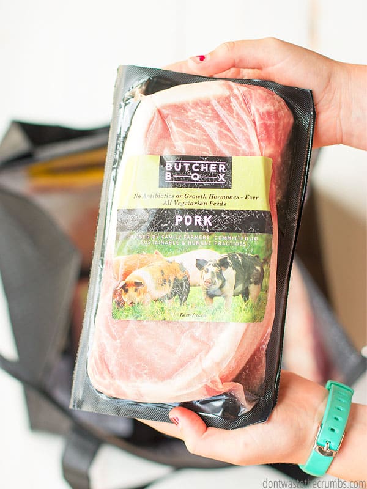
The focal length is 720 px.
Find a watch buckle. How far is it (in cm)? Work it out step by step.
Position in the image: (326, 447)
Edge pixels: (315, 442), (338, 451)
Size in pixels = sqrt((338 - 315)**2 + (451 - 442)**2) = 25 px
Real size ~ 1.9 cm
Distance = focal length * real size / size in pixels = 720 * 1.9 / 25 = 54.7 cm
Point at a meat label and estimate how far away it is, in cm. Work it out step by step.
Position in the image: (193, 239)
Edge pixels: (166, 319), (220, 158)
Size in pixels = sqrt((220 - 166)**2 + (319 - 158)**2) = 170 px
Real size ~ 12.0 cm
Distance = focal length * real size / size in pixels = 720 * 12.0 / 170 = 50.8 cm
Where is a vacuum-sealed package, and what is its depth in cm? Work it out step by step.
Position in the image: (195, 247)
Edge pixels: (166, 420), (222, 80)
Size in pixels = sqrt((222 - 166)**2 + (420 - 80)**2) = 345 px
Real size ~ 24.6 cm
Distance = focal length * real size / size in pixels = 720 * 24.6 / 345 = 51.3 cm
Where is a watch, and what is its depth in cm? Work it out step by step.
Position in the image: (329, 429)
Edge pixels: (315, 475), (343, 384)
Size in pixels = sqrt((343 - 315)**2 + (475 - 384)**2) = 95 px
Real size ~ 7.3 cm
Distance = focal length * real size / size in pixels = 720 * 7.3 / 95 = 55.3 cm
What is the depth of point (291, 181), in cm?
53.5
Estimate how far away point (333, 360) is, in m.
0.68
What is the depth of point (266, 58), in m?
0.57
